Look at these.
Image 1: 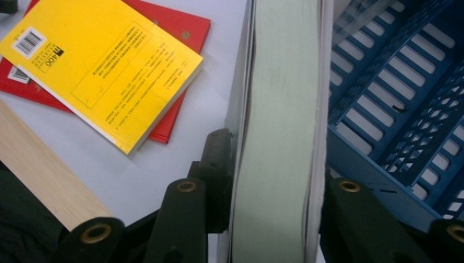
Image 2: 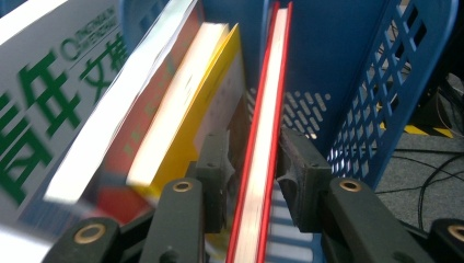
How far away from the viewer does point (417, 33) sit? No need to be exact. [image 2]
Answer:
From the lens, point (417, 33) is about 0.14 metres away.
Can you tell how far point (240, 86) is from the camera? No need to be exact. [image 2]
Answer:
Point (240, 86) is at a depth of 0.23 metres.
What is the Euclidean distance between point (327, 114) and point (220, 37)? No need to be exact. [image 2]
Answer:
The straight-line distance between point (327, 114) and point (220, 37) is 0.16 metres.
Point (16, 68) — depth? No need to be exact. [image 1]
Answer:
The camera depth at point (16, 68) is 0.31 metres.
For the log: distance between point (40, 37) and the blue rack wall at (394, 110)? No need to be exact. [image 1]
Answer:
The Euclidean distance from point (40, 37) to the blue rack wall at (394, 110) measures 0.45 metres.
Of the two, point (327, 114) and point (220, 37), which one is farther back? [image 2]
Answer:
Of the two, point (327, 114) and point (220, 37), the farther is point (327, 114).
